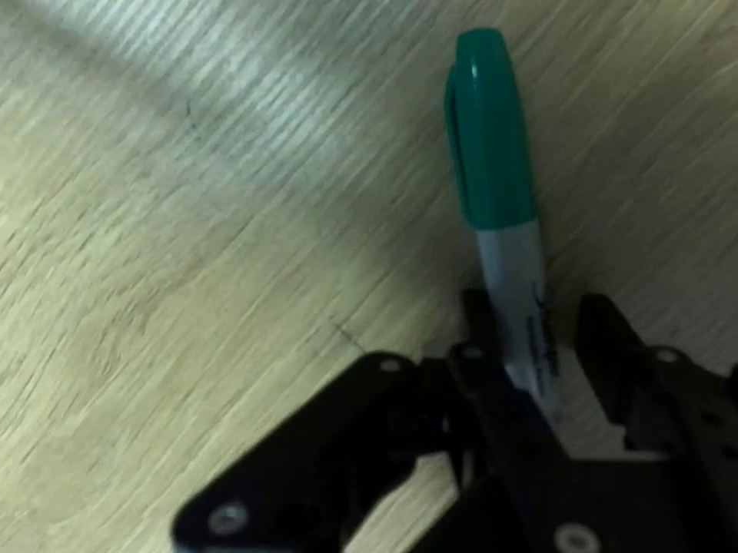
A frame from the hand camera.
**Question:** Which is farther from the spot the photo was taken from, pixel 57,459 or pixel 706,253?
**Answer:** pixel 57,459

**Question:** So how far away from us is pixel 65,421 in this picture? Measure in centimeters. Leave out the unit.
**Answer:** 19.3

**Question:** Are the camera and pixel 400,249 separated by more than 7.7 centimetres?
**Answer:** yes

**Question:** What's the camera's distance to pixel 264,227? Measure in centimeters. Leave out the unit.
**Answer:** 17.5

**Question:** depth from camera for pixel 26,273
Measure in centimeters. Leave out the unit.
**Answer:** 18.3

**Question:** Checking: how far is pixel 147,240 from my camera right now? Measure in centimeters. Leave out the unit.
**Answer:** 17.8

